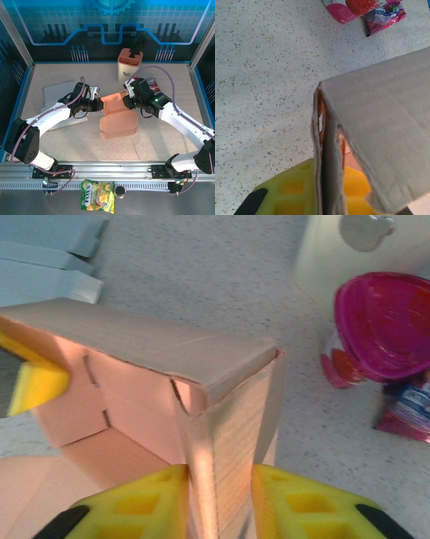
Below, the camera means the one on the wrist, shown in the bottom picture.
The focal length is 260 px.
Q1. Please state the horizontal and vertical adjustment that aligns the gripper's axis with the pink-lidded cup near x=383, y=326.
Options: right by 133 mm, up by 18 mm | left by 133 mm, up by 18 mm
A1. right by 133 mm, up by 18 mm

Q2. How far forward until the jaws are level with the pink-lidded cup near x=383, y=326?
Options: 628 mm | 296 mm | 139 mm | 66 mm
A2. 139 mm

